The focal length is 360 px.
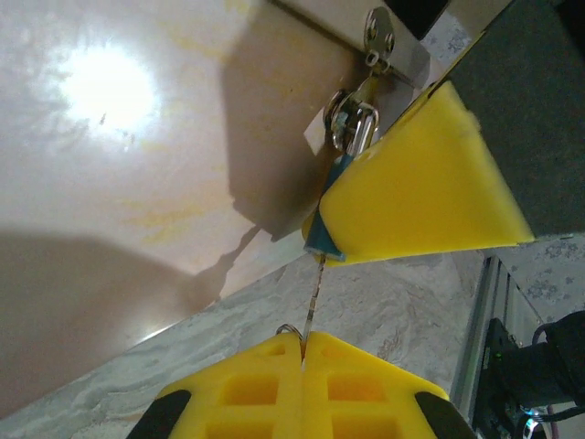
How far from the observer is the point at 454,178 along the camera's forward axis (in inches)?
2.80

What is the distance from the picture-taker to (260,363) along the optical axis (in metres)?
0.073

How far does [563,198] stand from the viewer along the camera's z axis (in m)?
0.072

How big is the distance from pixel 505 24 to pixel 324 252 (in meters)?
0.061

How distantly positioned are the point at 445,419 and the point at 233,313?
7.32 inches

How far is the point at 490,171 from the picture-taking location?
0.071 m

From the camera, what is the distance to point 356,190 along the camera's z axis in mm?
81

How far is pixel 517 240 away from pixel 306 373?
0.050 meters

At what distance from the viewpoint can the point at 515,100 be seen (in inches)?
2.79

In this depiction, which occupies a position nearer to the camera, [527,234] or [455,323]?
[527,234]

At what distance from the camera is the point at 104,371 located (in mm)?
165

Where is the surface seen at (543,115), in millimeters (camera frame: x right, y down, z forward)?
(50, -21, 71)

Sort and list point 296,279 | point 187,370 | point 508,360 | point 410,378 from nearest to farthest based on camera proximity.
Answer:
1. point 410,378
2. point 187,370
3. point 296,279
4. point 508,360

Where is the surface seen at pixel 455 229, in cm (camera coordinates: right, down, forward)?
(3.2, 0.2, 7.3)

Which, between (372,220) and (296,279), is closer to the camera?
(372,220)

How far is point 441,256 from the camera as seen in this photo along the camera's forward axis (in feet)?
1.643

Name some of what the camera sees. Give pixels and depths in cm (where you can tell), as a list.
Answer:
- key (314, 295)
- padlock (320, 240): 8.7 cm
